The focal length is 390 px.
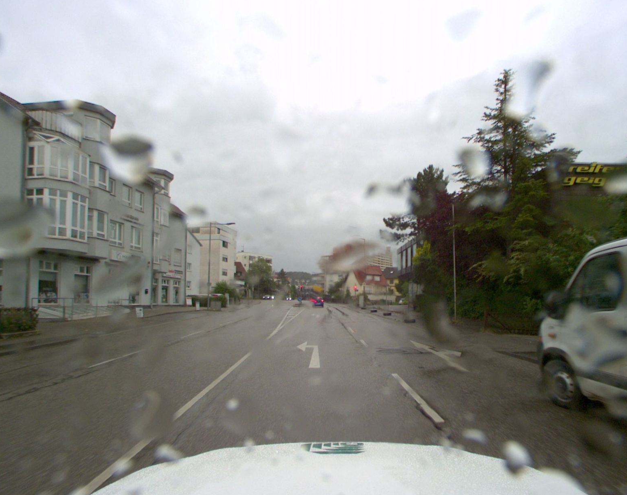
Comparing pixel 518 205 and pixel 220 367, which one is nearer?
pixel 220 367

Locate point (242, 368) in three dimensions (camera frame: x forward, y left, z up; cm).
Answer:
(810, 150, -252)

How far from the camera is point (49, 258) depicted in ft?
72.9

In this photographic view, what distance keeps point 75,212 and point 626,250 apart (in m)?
24.0

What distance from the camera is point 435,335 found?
14172 millimetres

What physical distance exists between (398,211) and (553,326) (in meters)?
30.6

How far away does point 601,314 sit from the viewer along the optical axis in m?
4.25

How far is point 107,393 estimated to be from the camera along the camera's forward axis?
19.8 feet

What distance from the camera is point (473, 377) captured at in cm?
675

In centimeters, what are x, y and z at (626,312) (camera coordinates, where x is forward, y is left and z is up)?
(390, -323, -66)

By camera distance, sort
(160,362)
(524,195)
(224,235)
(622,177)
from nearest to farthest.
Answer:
(160,362) → (622,177) → (524,195) → (224,235)

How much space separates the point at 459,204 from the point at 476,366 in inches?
607

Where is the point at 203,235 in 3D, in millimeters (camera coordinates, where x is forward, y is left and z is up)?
(78160, 21403, 2083)

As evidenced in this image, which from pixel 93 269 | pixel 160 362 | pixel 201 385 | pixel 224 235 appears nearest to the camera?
pixel 201 385

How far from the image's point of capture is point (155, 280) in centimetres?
3746

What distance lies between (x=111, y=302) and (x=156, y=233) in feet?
28.4

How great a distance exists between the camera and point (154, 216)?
3344 cm

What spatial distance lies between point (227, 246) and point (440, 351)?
73779 mm

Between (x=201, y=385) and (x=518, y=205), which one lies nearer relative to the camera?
(x=201, y=385)

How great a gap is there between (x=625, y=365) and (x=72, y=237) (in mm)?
23796

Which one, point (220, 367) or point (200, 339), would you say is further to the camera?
point (200, 339)

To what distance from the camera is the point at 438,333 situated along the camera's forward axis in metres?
14.6

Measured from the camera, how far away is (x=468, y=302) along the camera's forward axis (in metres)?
23.1
